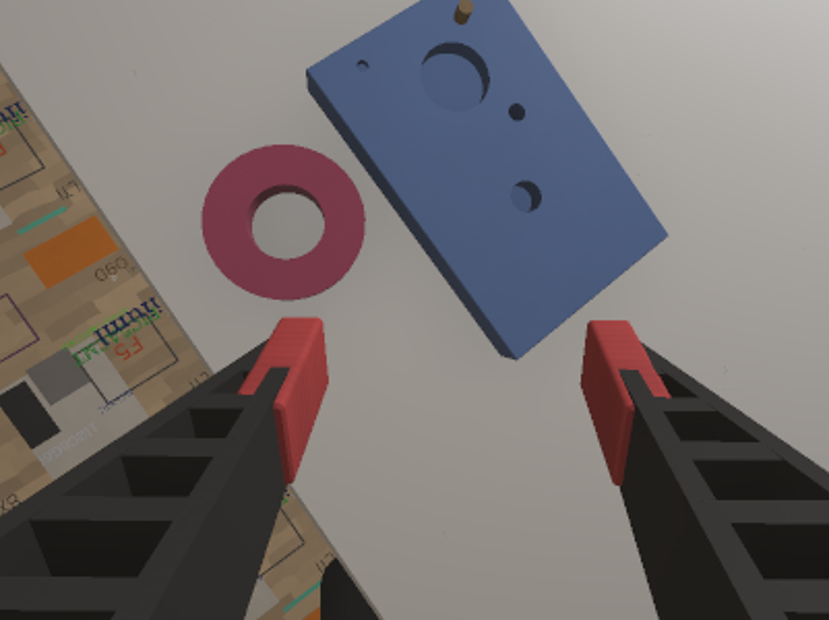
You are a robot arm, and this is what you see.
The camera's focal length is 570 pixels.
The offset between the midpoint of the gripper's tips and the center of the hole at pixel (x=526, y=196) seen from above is 9cm.
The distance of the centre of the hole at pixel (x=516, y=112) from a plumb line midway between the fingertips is 11cm.
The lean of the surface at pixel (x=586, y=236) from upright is 90°.
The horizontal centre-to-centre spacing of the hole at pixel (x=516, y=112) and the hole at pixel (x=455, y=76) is 3cm.
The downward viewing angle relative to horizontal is 81°.
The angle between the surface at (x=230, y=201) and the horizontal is 0°.
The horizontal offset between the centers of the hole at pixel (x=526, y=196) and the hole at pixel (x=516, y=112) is 4cm.
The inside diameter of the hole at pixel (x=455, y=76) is 3cm.
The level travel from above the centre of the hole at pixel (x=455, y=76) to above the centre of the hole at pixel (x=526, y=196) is 6cm.
